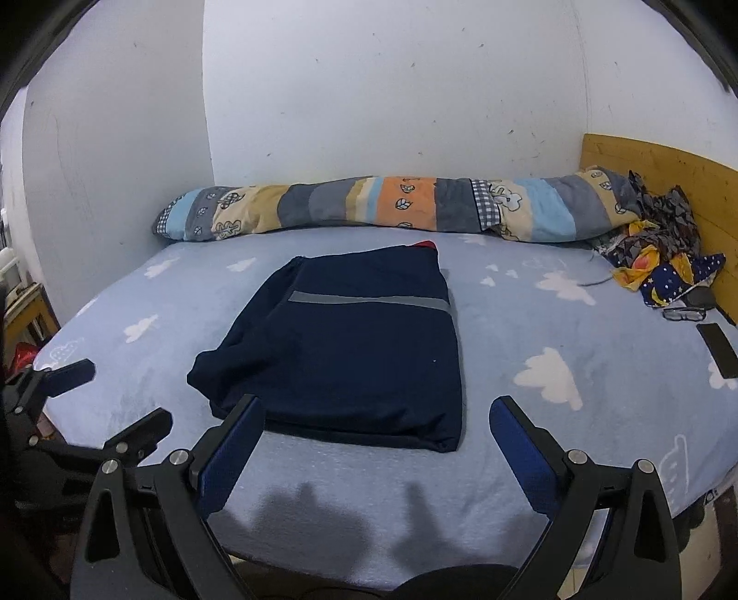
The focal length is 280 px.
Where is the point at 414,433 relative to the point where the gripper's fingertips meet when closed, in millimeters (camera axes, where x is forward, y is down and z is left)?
(106, 67, -35)

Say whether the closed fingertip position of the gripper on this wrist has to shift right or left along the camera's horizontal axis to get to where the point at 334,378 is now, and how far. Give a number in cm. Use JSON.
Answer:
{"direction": "left", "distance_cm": 4.0}

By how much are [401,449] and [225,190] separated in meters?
1.064

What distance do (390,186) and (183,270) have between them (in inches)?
25.56

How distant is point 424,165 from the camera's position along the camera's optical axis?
3.748ft

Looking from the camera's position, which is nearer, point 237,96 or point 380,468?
point 380,468

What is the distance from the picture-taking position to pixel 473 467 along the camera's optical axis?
0.715 feet

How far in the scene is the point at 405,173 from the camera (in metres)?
1.175

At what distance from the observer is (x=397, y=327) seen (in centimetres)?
33.1

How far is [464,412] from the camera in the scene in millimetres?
267

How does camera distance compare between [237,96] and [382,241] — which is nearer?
[382,241]

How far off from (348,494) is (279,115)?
1.458 metres

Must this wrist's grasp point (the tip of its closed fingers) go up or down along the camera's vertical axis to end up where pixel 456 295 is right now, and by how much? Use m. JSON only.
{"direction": "up", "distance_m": 0.072}

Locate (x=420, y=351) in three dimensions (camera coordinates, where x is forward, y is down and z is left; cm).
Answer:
(30.4, 3.8, -5.1)

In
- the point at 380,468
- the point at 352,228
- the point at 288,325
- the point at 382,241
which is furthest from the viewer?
the point at 352,228

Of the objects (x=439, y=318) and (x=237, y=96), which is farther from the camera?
(x=237, y=96)

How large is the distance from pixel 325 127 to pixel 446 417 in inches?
51.46

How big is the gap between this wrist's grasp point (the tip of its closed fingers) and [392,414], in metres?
0.114

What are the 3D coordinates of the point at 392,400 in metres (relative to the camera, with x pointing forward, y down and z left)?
(0.245, 0.074, -0.017)

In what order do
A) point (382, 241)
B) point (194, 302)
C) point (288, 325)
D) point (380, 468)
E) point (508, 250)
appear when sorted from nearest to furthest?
point (380, 468), point (288, 325), point (194, 302), point (508, 250), point (382, 241)

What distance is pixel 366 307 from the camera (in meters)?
0.358

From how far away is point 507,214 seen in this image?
671mm

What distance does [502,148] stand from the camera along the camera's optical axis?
3.420ft

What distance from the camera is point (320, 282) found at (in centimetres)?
40.1

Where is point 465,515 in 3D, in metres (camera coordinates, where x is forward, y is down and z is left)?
(0.185, 0.166, -0.077)

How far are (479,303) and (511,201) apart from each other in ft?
1.429
